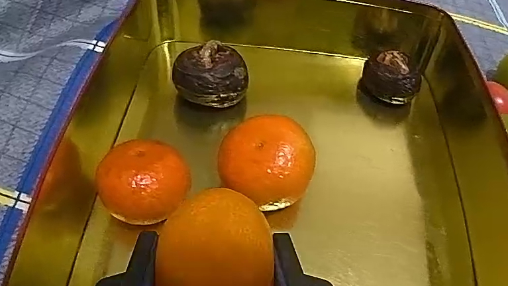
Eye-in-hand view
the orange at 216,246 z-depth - 9.8 cm.
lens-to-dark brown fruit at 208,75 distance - 19.7 cm.
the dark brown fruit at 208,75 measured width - 3.8 cm.
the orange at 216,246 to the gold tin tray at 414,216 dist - 12.1 cm.
